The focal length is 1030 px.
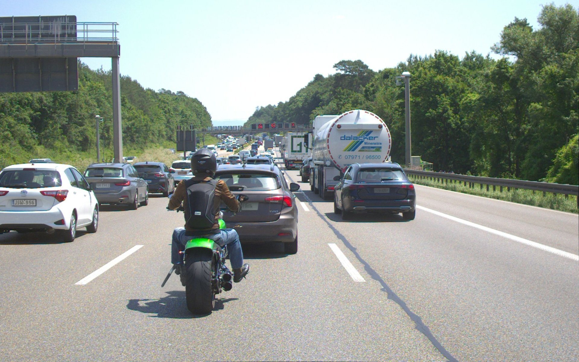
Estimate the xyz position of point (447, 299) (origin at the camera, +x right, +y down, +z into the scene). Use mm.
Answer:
(1800, 1358, 11620)

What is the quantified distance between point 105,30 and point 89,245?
123 ft

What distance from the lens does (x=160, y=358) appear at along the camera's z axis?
8.07m

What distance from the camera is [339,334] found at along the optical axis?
9.32 metres

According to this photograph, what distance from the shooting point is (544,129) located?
2727 inches

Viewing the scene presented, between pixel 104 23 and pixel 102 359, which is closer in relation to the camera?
pixel 102 359

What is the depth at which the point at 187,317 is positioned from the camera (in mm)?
10177

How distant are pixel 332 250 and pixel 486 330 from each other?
8.27 metres

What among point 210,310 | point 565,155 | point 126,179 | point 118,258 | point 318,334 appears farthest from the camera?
point 565,155

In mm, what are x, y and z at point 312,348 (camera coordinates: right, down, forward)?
(208, 1420, 8623)

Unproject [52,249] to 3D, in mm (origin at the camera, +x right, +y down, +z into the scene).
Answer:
(-4115, 1248, 18125)

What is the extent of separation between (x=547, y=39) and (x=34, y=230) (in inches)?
2343

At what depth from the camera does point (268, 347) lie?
859cm

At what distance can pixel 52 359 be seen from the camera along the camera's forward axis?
26.5ft

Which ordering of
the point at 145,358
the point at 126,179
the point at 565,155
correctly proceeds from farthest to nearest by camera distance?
the point at 565,155 > the point at 126,179 > the point at 145,358

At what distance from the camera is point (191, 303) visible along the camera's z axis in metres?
10.00

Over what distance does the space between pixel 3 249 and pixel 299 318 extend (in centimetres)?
946

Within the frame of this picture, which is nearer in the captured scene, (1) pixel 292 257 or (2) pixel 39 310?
(2) pixel 39 310

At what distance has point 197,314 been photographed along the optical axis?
32.6 ft

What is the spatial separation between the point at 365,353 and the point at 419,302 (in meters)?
3.11

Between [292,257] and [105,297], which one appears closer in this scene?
[105,297]

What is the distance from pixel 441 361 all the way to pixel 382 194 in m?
17.5

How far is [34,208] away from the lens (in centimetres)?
1894
